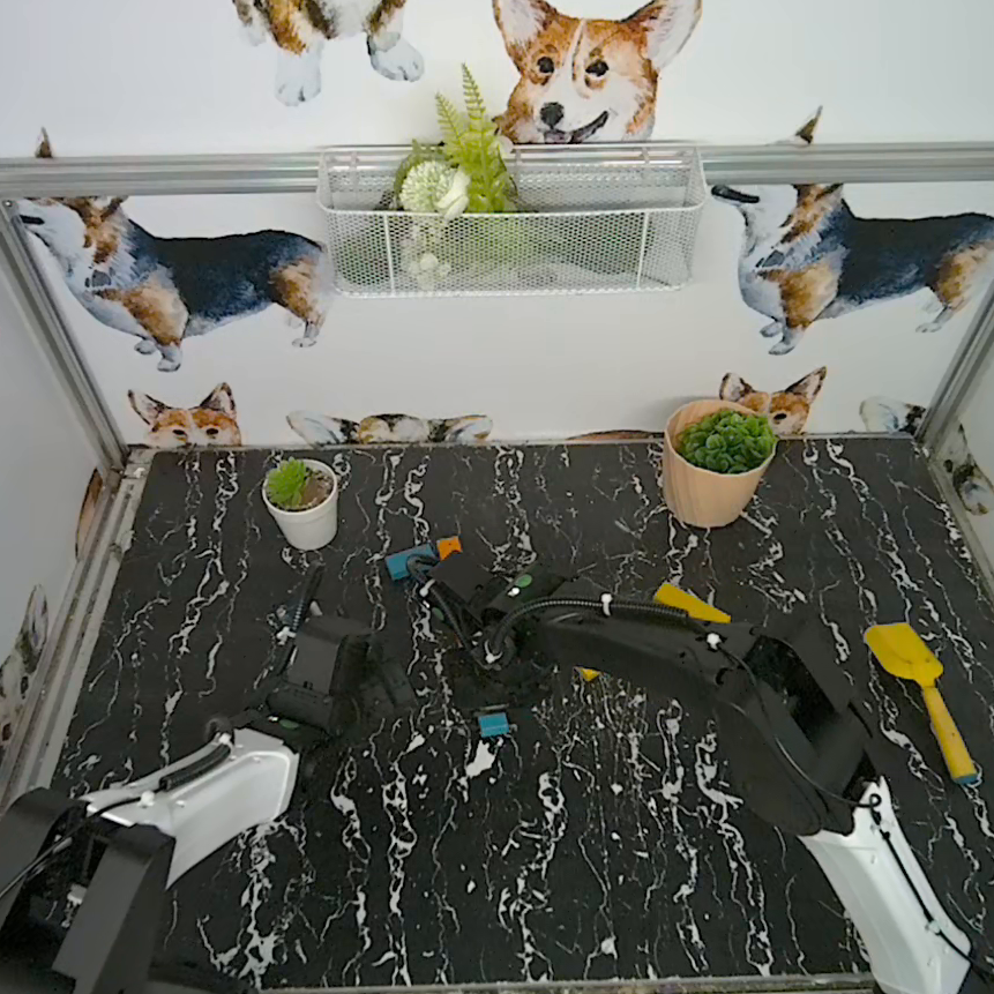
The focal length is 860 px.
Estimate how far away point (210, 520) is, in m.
1.159
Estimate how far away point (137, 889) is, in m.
0.445
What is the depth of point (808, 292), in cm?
110.1
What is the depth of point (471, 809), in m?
0.903
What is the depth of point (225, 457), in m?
1.241
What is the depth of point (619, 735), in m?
0.957
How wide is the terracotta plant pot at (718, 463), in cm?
13.3
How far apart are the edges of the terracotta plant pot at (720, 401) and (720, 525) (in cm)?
16.1
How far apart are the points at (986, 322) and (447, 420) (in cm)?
72.3
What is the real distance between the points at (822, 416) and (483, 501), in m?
0.518
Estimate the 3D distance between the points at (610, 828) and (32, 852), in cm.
58.0
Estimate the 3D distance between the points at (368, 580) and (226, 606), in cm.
17.8
